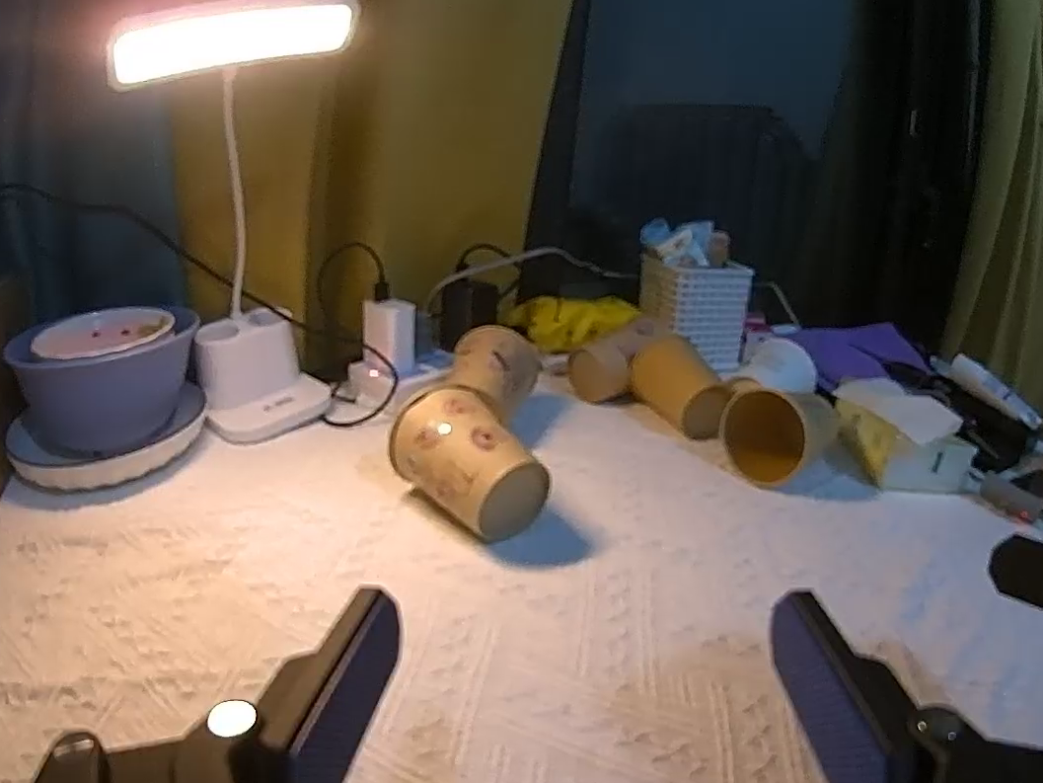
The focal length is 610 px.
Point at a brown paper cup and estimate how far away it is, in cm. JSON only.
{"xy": [450, 445], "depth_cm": 33.2}
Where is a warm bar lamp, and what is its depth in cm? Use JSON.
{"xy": [248, 370], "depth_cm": 43.1}
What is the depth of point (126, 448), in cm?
33.1
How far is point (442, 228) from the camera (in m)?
0.530
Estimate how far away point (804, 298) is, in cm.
119.5
